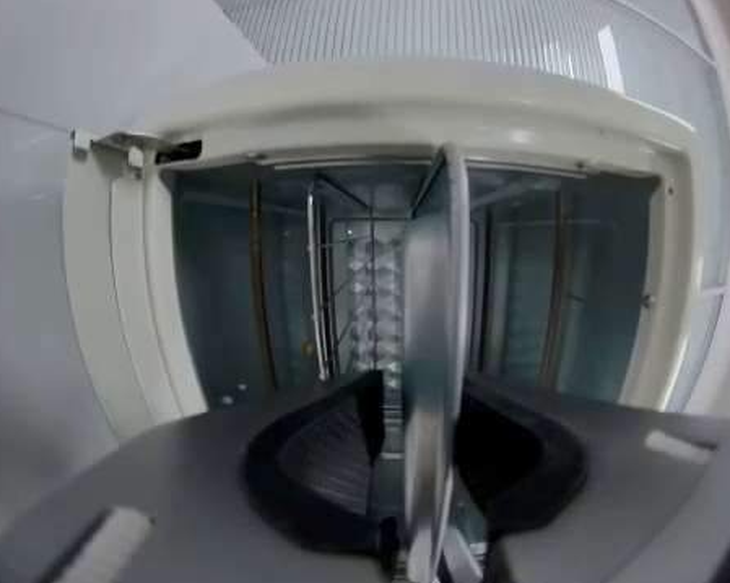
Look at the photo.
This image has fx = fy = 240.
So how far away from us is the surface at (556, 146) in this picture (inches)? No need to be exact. 2 inches.
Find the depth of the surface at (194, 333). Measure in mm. 112 millimeters.
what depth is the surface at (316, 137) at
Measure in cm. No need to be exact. 7 centimeters.
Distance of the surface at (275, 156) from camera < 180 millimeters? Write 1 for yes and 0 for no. 1
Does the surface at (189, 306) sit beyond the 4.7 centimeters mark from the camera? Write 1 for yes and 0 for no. 1
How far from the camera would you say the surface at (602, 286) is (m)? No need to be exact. 0.09 meters.
